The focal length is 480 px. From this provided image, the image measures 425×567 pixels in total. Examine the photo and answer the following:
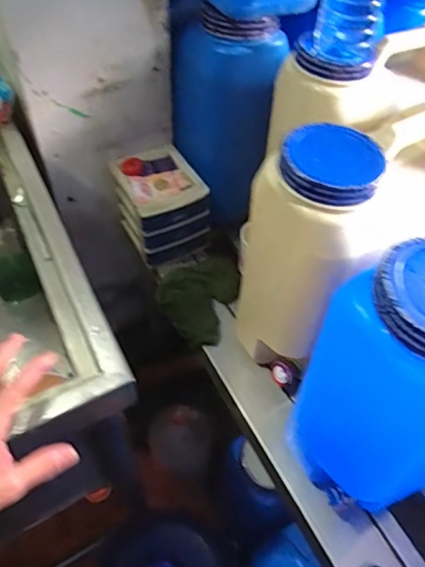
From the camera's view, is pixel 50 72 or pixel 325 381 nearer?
pixel 325 381

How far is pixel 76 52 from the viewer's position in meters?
0.735

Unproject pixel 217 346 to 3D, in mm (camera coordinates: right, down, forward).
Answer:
(10, 109, 852)

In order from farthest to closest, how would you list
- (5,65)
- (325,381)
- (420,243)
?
(5,65) → (325,381) → (420,243)

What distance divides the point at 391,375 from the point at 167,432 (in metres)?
0.816

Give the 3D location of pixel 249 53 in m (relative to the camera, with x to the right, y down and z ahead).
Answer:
(0.061, -0.379, 0.748)

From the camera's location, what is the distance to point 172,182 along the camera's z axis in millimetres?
883

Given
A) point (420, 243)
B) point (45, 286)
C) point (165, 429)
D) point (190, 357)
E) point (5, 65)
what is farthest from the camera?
point (190, 357)

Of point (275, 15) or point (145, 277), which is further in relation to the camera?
point (145, 277)

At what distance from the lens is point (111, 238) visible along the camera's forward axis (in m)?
1.049

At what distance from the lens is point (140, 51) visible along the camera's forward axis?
783 millimetres

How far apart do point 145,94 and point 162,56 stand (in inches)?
3.04

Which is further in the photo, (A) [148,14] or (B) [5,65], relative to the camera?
(B) [5,65]

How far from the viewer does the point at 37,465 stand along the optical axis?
1.435 ft

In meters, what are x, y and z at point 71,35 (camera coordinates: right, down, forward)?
(-0.218, -0.384, 0.713)

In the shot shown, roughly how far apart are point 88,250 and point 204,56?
19.10 inches

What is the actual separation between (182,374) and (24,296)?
18.32 inches

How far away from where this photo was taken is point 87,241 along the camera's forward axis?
3.392ft

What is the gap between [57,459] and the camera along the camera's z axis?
44.8 cm

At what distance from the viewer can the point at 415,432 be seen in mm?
454

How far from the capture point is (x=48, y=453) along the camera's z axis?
44.5cm

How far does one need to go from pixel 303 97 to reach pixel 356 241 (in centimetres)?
22.8

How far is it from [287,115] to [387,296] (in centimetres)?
41.8
